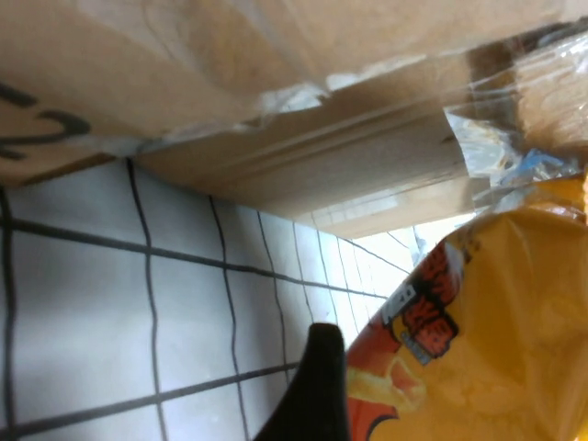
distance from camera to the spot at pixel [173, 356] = 16 cm
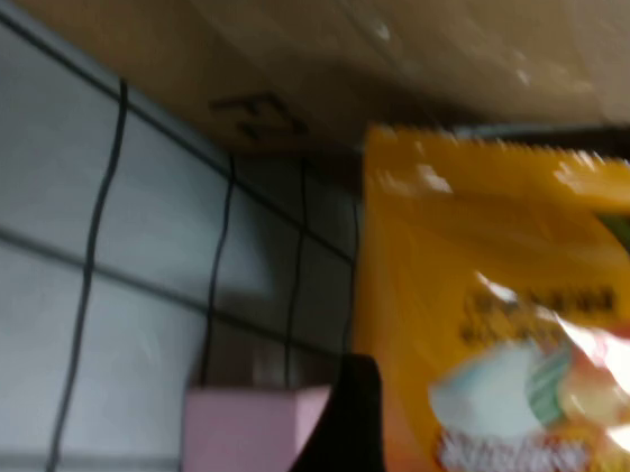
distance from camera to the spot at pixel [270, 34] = 14 cm
